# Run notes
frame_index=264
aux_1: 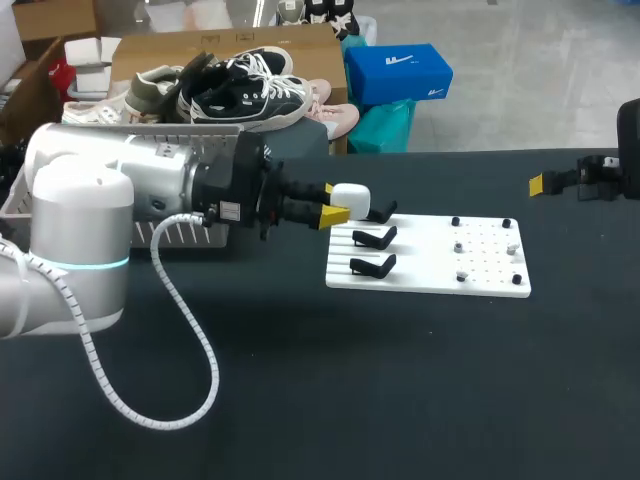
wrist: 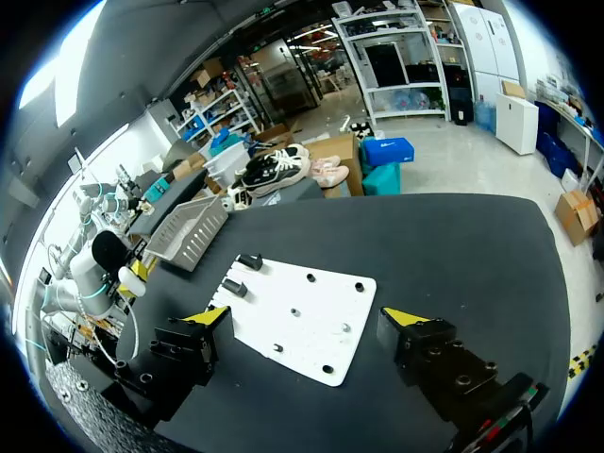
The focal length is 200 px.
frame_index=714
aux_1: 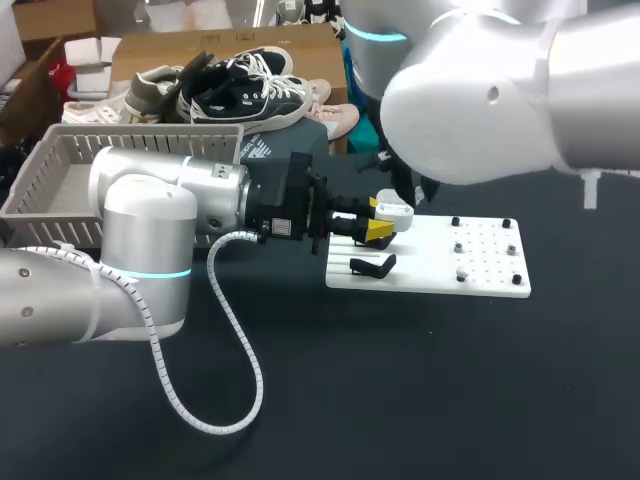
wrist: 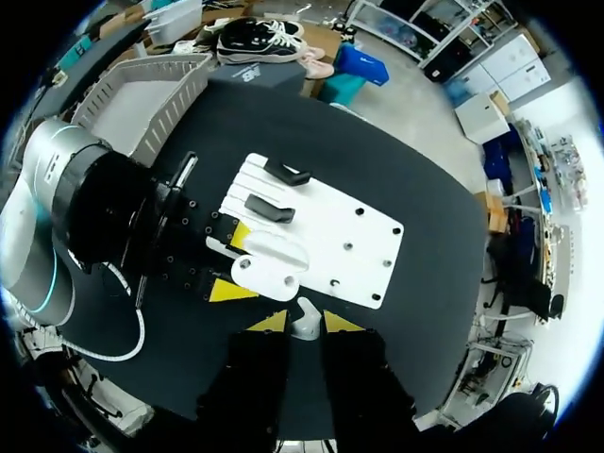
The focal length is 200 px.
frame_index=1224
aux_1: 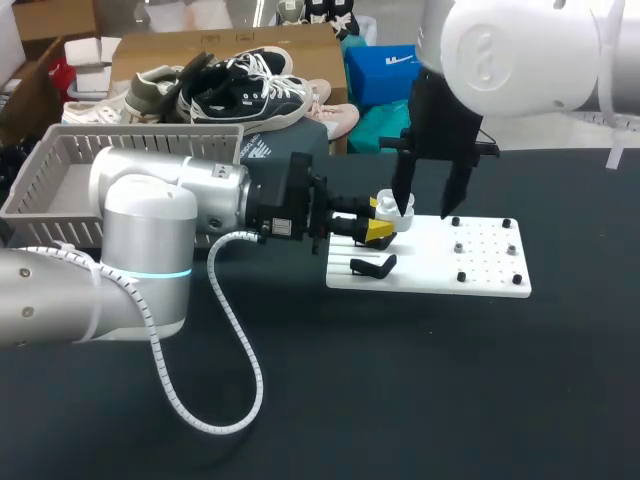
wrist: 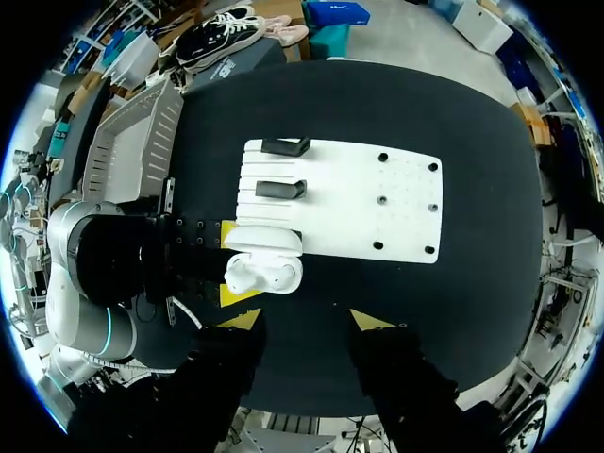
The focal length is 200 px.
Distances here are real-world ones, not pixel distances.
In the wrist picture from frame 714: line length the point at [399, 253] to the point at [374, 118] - 1.4 meters
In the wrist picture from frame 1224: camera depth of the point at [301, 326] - 0.3 meters
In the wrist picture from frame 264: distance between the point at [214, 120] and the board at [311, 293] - 4.3 meters
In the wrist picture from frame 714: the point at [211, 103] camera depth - 0.3 meters
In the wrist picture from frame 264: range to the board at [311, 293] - 0.3 meters
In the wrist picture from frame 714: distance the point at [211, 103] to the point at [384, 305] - 0.5 meters
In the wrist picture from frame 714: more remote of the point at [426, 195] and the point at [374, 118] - The point at [374, 118]
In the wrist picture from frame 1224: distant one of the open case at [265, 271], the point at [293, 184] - The point at [293, 184]
